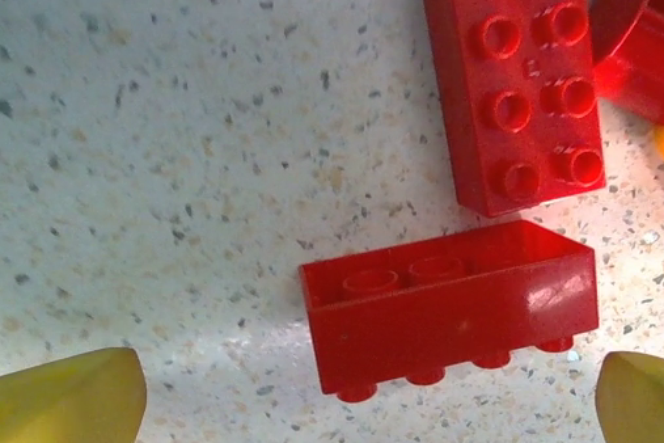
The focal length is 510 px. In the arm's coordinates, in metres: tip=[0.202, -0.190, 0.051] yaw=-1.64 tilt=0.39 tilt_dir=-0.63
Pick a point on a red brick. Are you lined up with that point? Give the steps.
Red brick: pixel (447, 311)
Spot straight below the gripper: (355, 347)
Offset right in the image ≈ 0.020 m
Offset up in the image ≈ 0.006 m
Image right, in the arm's axes = (cos(yaw), sin(yaw)) = (cos(-1.64), sin(-1.64)) = (-0.069, -0.998)
Image up, in the arm's axes = (-sin(yaw), cos(yaw)) = (0.998, -0.069)
Move = offset right × image right + offset up × image up = 0.020 × (-0.069, -0.998) + 0.006 × (0.998, -0.069) = (0.005, -0.020) m
Goal = tip + move = (0.202, -0.190) + (0.005, -0.020) = (0.207, -0.210) m
Length of the move = √(0.005² + (-0.020)²) = 0.021 m
Lined up (within 0.02 m)? 0.021 ≥ 0.02, so no
